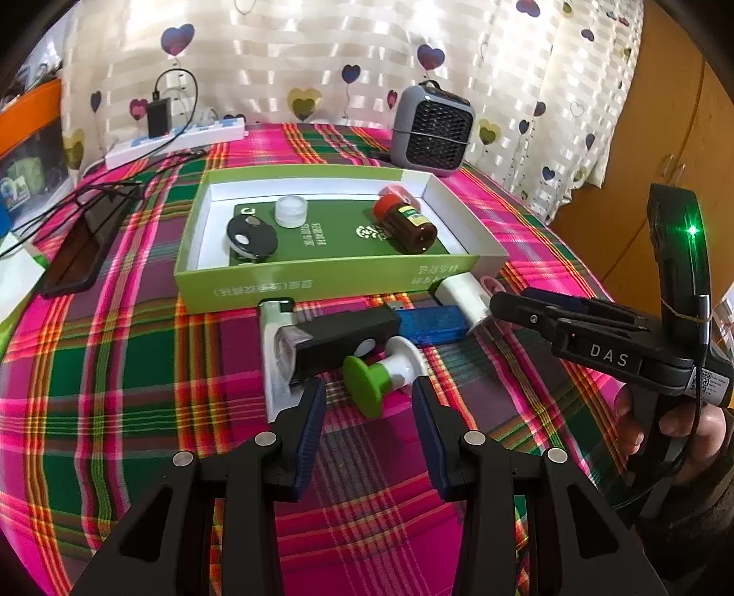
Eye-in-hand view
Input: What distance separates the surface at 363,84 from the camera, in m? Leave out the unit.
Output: 0.437
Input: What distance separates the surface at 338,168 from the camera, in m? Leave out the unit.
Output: 0.253
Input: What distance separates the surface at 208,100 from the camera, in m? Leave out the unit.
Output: 0.351
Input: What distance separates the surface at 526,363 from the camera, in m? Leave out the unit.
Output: 0.185
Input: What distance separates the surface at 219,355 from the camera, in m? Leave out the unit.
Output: 0.142
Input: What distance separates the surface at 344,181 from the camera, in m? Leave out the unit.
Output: 0.267
